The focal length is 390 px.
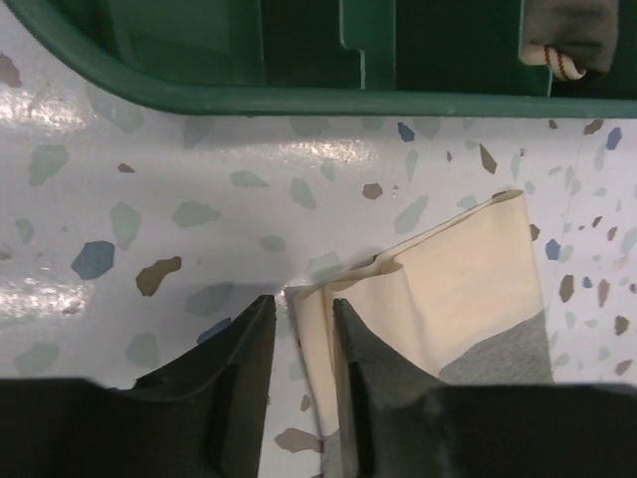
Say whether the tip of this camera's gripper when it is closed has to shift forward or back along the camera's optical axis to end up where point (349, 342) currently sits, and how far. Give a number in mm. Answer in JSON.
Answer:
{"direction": "back", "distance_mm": 51}

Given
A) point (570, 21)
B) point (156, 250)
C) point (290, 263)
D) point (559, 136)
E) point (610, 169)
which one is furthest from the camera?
point (610, 169)

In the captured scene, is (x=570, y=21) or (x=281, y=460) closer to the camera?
(x=570, y=21)

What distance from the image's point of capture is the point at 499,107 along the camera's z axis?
93 mm

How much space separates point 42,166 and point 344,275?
0.124 metres

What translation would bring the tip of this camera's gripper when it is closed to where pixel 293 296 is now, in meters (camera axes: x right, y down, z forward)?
(-0.006, 0.000, 0.025)

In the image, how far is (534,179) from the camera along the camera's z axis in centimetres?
22.1

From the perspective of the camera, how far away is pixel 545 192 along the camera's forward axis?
22.7cm

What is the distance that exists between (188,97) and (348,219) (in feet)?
0.387

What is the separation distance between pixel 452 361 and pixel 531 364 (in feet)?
0.221

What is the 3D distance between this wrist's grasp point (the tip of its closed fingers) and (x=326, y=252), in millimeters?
36

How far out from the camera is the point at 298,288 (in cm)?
17.4

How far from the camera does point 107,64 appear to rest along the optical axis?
6.1 centimetres

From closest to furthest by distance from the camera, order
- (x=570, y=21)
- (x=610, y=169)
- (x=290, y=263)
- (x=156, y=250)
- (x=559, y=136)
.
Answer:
(x=570, y=21) → (x=156, y=250) → (x=290, y=263) → (x=559, y=136) → (x=610, y=169)

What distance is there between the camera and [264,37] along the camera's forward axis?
0.145 meters

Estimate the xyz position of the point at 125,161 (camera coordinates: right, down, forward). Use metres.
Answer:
(-0.071, -0.029, 0.138)

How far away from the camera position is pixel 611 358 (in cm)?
28.8

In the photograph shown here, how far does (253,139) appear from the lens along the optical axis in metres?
0.154

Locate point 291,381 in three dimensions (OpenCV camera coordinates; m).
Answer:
(-0.016, 0.065, 0.182)

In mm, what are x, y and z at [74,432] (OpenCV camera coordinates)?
(-21, 16, 33)

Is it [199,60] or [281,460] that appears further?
[281,460]

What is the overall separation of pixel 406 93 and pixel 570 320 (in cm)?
24.5

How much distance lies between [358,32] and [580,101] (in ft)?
0.305

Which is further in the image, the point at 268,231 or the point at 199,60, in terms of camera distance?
the point at 268,231

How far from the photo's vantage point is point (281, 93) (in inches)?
2.83

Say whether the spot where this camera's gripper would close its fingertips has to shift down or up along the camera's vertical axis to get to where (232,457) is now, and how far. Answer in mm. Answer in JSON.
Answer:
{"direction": "down", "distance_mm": 18}

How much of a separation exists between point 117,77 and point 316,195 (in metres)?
0.112
